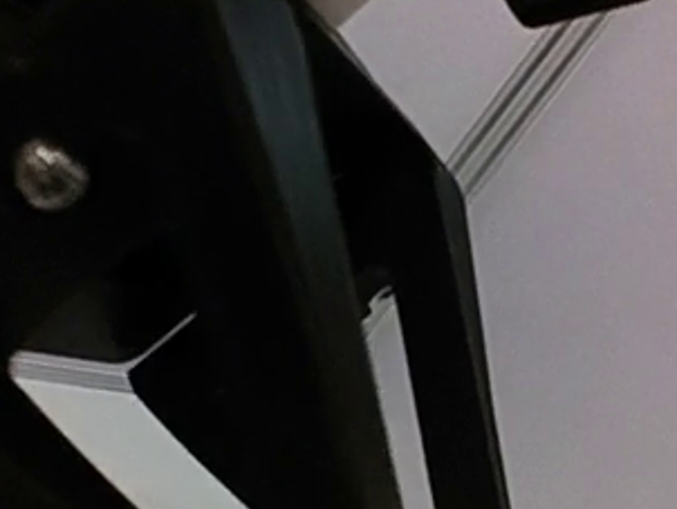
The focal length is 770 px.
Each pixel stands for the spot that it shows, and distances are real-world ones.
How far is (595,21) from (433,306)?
59.7 cm

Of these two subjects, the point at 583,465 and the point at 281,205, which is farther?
the point at 583,465

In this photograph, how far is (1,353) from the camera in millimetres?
77

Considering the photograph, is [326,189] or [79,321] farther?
[79,321]

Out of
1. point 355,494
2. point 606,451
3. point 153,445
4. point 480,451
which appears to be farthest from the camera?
point 153,445

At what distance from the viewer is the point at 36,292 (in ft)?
0.235

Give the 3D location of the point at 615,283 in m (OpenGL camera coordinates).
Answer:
(0.218, -0.022, -0.577)

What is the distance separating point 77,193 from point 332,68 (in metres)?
0.044

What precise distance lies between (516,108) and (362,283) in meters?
0.593

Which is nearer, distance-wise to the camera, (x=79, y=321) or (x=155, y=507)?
(x=79, y=321)

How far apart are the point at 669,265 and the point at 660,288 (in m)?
0.019

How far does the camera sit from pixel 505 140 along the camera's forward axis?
690mm

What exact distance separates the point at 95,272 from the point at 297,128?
2.5 centimetres

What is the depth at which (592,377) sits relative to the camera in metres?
0.574

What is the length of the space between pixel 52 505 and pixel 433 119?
0.636 metres

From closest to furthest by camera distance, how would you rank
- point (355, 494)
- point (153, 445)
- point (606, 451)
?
1. point (355, 494)
2. point (606, 451)
3. point (153, 445)

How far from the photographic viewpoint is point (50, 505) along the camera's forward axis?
0.065 m

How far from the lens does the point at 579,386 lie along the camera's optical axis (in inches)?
22.86

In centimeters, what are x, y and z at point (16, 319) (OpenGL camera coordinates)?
(-3.3, -0.6, -7.3)

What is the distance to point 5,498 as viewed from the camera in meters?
0.066

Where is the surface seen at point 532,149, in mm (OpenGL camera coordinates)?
(173, 96, -670)

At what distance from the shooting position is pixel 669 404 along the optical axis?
20.39 inches

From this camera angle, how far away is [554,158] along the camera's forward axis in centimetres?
64.9
